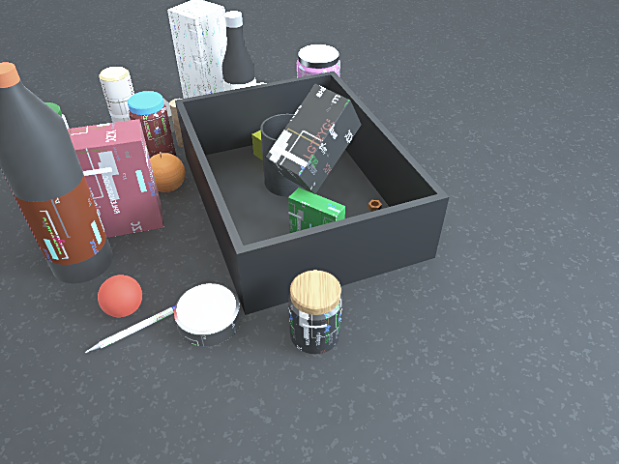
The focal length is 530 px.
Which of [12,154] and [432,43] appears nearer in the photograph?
[12,154]

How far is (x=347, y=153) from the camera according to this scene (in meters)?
1.00

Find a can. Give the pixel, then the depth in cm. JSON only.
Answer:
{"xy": [207, 315], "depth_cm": 67.9}

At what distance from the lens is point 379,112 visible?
3.649ft

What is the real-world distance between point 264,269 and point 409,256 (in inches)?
8.98

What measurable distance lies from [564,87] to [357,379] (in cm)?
90.5

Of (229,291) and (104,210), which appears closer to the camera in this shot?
(229,291)

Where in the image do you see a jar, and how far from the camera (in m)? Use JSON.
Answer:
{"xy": [315, 311], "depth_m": 0.616}

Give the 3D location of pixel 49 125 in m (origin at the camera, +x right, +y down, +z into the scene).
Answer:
(-0.307, -0.126, 0.623)

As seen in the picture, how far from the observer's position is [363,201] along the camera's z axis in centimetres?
89.5

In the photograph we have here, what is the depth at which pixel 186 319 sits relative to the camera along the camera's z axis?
0.68m

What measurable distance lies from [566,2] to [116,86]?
1343mm

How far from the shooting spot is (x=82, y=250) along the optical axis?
2.404ft

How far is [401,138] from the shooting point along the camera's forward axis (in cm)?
104.0

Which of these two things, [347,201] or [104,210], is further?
[347,201]

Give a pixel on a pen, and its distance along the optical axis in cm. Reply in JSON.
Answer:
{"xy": [132, 329], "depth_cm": 69.7}

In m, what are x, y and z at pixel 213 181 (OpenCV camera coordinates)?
(-0.136, -0.072, 0.746)

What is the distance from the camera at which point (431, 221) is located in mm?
742

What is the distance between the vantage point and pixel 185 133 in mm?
887

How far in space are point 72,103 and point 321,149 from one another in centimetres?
68.8
